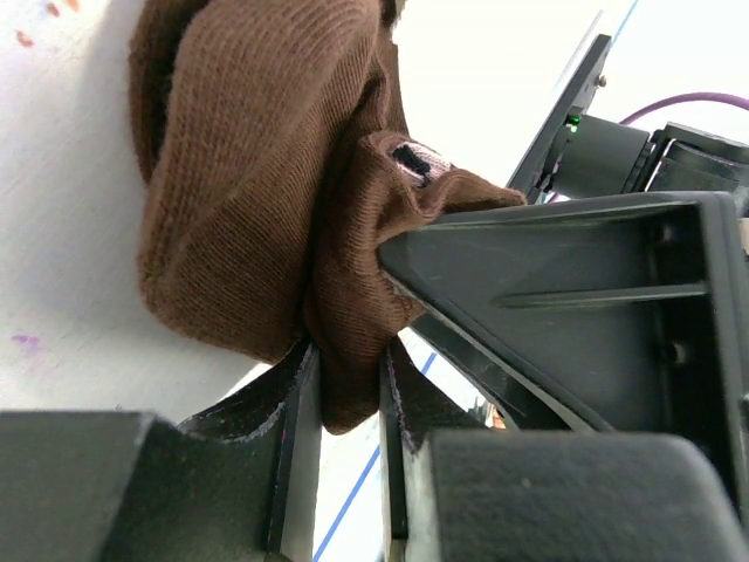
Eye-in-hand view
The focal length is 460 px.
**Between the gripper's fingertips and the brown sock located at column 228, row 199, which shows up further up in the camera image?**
The brown sock located at column 228, row 199 is further up in the camera image.

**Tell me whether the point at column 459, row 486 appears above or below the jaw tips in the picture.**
The point at column 459, row 486 appears below the jaw tips in the picture.

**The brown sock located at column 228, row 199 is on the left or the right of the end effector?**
From what I can see, left.

